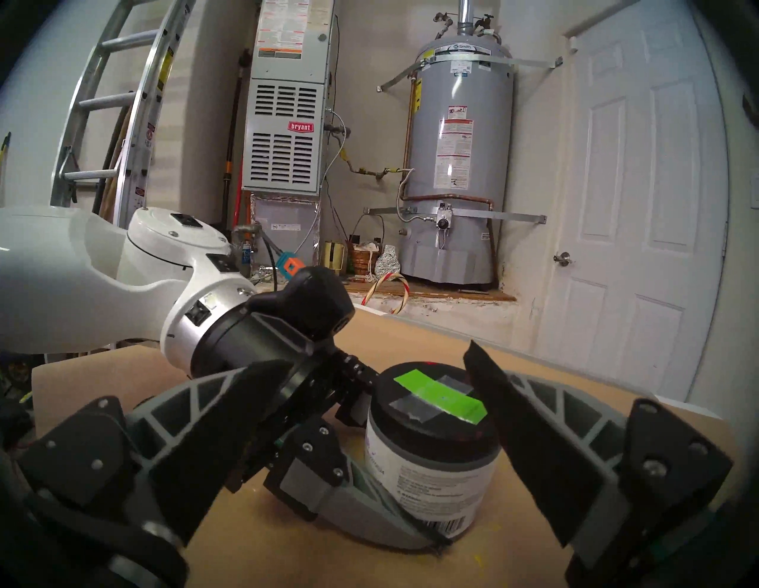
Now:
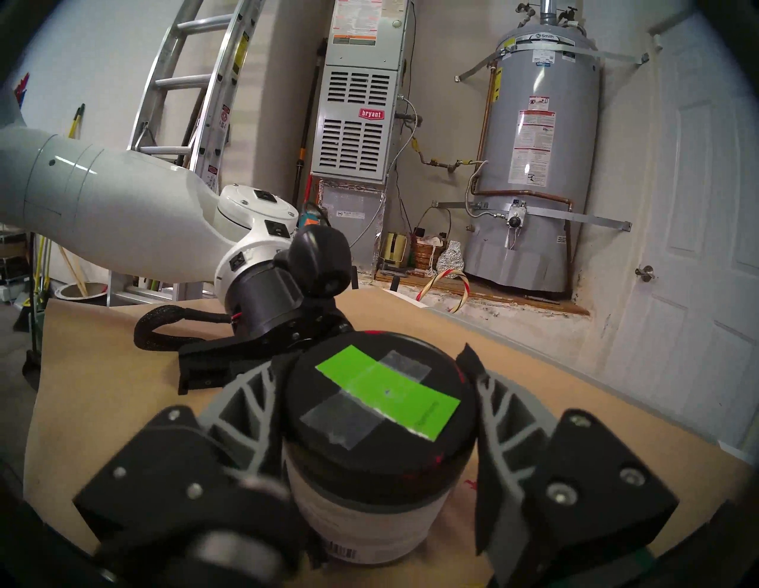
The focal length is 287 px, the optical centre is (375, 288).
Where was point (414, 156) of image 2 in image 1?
[343, 165]
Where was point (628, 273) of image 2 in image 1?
[548, 261]
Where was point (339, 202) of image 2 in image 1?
[273, 215]
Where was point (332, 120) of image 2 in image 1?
[261, 134]
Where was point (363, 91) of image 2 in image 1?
[291, 104]
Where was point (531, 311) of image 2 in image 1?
[466, 303]
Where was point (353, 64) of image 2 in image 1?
[279, 77]
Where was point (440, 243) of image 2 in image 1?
[376, 248]
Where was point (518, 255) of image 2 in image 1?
[449, 253]
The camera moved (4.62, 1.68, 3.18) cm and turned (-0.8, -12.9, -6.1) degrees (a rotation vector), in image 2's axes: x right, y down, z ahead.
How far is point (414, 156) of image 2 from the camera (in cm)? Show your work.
Same point in image 1: (343, 165)
Lens distortion: small
Without the rotation = (343, 165) rotated by (0.8, 12.9, 6.1) degrees = (421, 160)
Disparity in x = 421 - 414 = 7 px, too small to triangulate
Estimated depth: about 191.1 cm
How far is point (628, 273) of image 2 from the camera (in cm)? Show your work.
Same point in image 1: (548, 261)
Lens distortion: too large to triangulate
Estimated depth: about 116.6 cm
